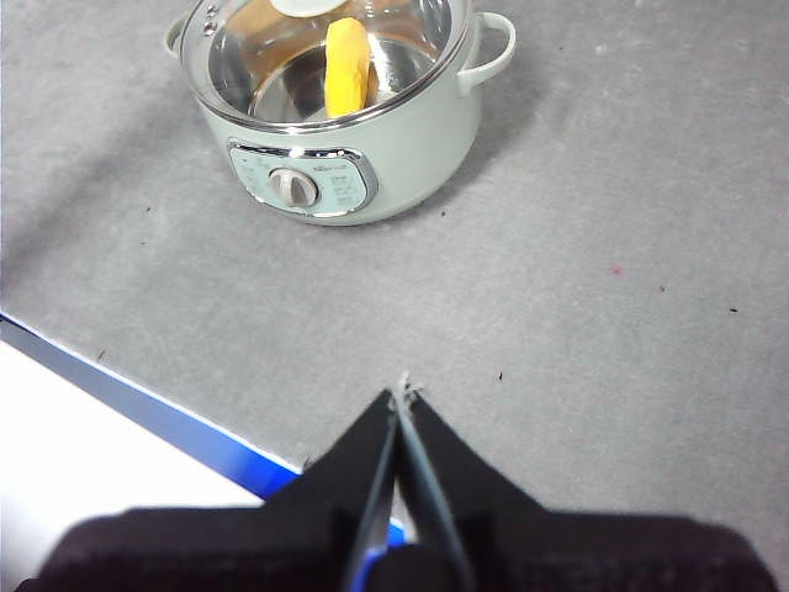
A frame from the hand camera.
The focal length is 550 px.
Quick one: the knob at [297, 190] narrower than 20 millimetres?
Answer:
No
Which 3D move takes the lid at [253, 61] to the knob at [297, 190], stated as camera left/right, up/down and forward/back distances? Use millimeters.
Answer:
57 right, 137 down, 84 back
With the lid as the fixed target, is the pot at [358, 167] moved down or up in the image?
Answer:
up
